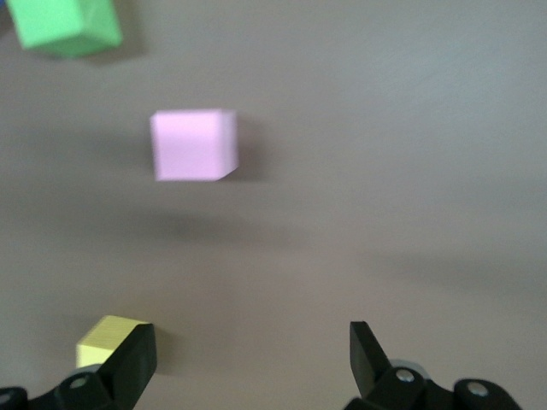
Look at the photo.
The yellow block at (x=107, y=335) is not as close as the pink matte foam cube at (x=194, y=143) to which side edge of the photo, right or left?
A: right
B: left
A
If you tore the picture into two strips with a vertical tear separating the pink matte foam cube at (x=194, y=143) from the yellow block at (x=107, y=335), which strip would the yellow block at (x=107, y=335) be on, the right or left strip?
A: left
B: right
A
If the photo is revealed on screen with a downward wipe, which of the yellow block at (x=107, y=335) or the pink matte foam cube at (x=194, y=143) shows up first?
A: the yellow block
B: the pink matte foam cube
B
